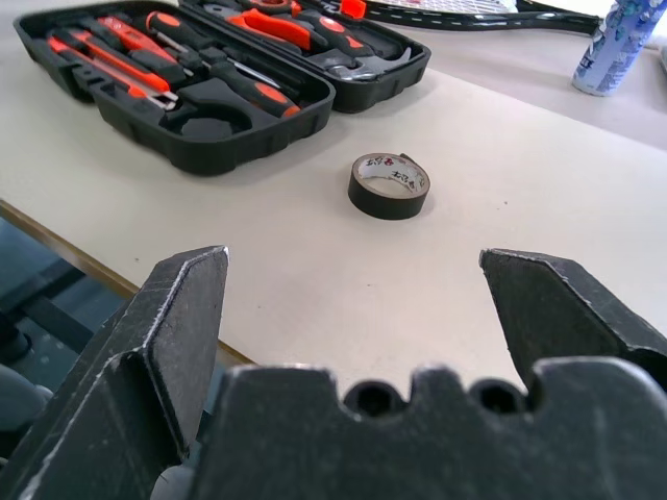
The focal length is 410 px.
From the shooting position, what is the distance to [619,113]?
0.406 metres

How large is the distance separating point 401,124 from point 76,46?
0.872 ft

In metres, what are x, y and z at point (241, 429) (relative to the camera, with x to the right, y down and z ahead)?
(-0.009, 0.020, 0.044)

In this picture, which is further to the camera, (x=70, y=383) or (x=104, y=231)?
(x=104, y=231)

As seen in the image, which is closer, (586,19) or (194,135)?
(194,135)

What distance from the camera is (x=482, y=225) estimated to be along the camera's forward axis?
263 millimetres

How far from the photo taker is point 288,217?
248 millimetres

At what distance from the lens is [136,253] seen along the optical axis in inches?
8.45

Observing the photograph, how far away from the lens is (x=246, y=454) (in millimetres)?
41

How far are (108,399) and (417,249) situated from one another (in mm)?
205

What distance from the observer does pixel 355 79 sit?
1.157ft

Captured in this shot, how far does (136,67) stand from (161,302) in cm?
30.9

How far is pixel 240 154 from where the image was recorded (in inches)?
10.52

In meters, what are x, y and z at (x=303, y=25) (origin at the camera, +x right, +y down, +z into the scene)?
(-0.026, -0.221, 0.408)

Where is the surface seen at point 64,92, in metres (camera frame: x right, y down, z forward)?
(-0.214, -0.125, 0.328)

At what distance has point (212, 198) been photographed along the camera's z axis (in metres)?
0.251

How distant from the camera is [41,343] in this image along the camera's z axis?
33.48 inches

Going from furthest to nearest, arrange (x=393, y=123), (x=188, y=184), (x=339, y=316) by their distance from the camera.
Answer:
1. (x=393, y=123)
2. (x=188, y=184)
3. (x=339, y=316)

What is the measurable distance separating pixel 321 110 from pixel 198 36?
6.12 inches

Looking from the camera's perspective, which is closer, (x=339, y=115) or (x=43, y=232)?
(x=43, y=232)

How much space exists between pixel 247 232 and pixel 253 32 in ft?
0.785

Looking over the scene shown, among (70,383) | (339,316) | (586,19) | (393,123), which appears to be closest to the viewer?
(70,383)

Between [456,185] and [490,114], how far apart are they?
0.125 metres
